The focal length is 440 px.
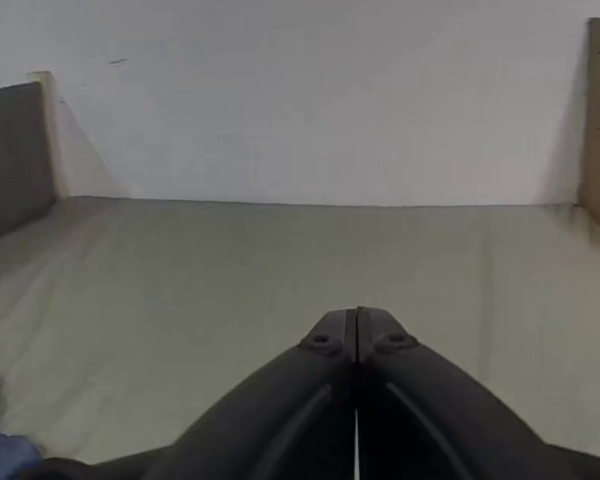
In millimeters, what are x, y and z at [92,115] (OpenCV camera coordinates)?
(-612, -331, 1166)

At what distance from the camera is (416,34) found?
926 millimetres

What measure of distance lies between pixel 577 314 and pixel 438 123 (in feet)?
1.91

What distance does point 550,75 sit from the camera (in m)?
0.91

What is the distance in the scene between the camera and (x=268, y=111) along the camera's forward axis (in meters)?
1.07

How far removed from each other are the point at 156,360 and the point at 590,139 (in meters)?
1.06

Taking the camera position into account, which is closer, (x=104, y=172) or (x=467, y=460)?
(x=467, y=460)

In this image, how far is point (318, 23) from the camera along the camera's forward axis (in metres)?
0.96

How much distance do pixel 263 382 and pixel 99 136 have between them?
4.218 feet

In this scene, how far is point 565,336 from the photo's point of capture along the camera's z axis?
57.0cm

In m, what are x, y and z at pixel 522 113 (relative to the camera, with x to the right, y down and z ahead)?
(0.550, -0.294, 0.959)

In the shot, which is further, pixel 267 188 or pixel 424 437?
pixel 267 188

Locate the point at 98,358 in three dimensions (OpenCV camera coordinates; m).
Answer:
(-0.291, 0.182, 0.599)

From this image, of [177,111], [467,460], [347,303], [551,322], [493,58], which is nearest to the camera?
[467,460]

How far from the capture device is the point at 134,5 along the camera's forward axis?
1.01m

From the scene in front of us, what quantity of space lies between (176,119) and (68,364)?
29.09 inches

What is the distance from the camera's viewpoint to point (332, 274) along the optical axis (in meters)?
0.81

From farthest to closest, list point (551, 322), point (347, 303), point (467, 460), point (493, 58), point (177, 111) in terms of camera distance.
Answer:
point (177, 111)
point (493, 58)
point (347, 303)
point (551, 322)
point (467, 460)

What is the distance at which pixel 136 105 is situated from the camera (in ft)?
3.71

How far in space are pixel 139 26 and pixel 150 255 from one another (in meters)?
0.61

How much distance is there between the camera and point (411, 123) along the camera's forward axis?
3.346ft

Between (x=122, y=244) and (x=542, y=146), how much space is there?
3.397ft
